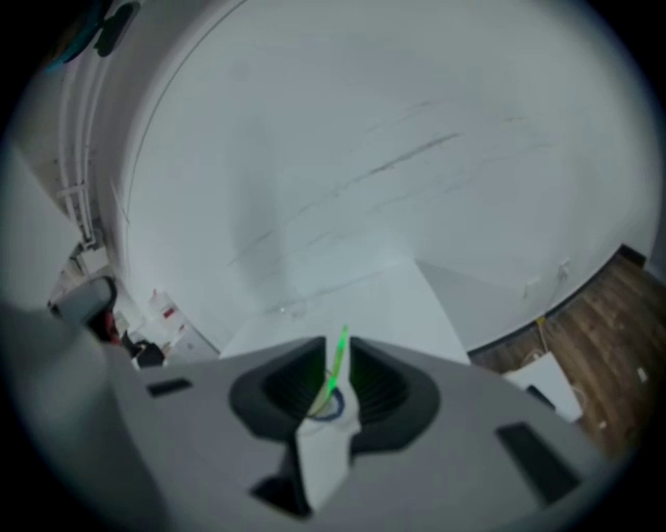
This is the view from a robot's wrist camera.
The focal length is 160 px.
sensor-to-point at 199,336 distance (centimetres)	117.5
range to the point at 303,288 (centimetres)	65.2
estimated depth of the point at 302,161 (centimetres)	43.2
